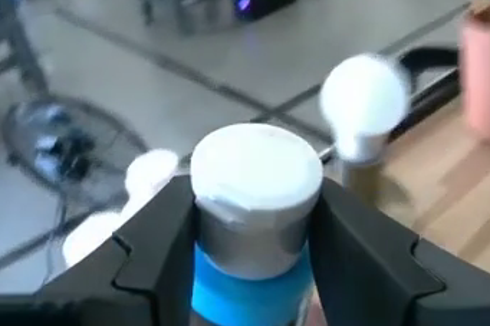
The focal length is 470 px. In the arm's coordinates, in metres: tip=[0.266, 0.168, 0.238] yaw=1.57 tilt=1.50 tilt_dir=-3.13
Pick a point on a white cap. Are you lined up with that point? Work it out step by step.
White cap: at (250, 184)
Where the gripper would land if lowered vertically: (250, 203)
Gap right in the image ≈ 0.000 m
Gap up in the image ≈ -0.015 m (measured parallel to the ground, though from here the point appears above the landing spot)
Image right, in the arm's axes = (cos(yaw), sin(yaw)) = (cos(1.57), sin(1.57)) = (0.001, 1.000)
Image up, in the arm's axes = (-sin(yaw), cos(yaw)) = (-1.000, 0.001)
Move = gap right · image right + gap up · image up = 0.000 · (0.001, 1.000) + (-0.015) · (-1.000, 0.001) = (0.015, 0.000) m
Goal = tip + move = (0.266, 0.168) + (0.015, 0.000) = (0.281, 0.168) m
Distance to move = √(0.015² + 0.000²) = 0.015 m
Lined up (within 0.02 m)? 0.015 < 0.02, so yes
